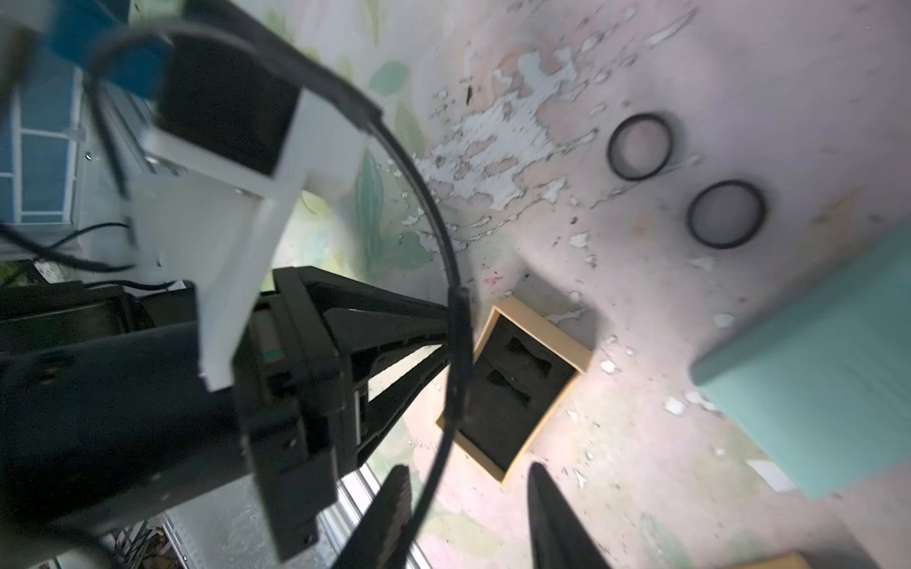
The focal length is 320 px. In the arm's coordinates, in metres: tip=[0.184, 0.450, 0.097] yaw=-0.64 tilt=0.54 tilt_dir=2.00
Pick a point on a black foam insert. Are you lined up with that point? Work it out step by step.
Black foam insert: pixel (520, 376)
Going straight down, the gripper lands at: (529, 376)
Error right in the image: about -0.004 m
Error up in the image: about -0.001 m
Image right, in the arm's axes = (cos(yaw), sin(yaw)) = (cos(-0.64), sin(-0.64)) = (0.802, -0.597)
Image up, in the arm's axes = (-sin(yaw), cos(yaw)) = (0.597, 0.802)
Move = error right * image right + error up * image up = -0.004 * (0.802, -0.597) + (-0.001) * (0.597, 0.802) = (-0.004, 0.002) m
Target = tip + move = (0.184, 0.450) + (-0.004, 0.002) = (0.180, 0.452) m
Length of the move = sqrt((-0.004)^2 + 0.002^2) = 0.004 m
Lined up (within 0.02 m)? 0.004 < 0.02, so yes
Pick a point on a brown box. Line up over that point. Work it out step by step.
Brown box: pixel (552, 340)
Going straight down, the gripper lands at: (529, 376)
Error right in the image: about 0.010 m
Error up in the image: about 0.020 m
Image right, in the arm's axes = (cos(yaw), sin(yaw)) = (cos(-0.64), sin(-0.64)) = (0.802, -0.597)
Image up, in the arm's axes = (-sin(yaw), cos(yaw)) = (0.597, 0.802)
Move = error right * image right + error up * image up = 0.010 * (0.802, -0.597) + 0.020 * (0.597, 0.802) = (0.020, 0.010) m
Target = tip + move = (0.184, 0.450) + (0.020, 0.010) = (0.204, 0.460) m
Length of the move = sqrt(0.020^2 + 0.010^2) = 0.022 m
Lined up before moving (within 0.02 m)? 0.022 >= 0.02, so no
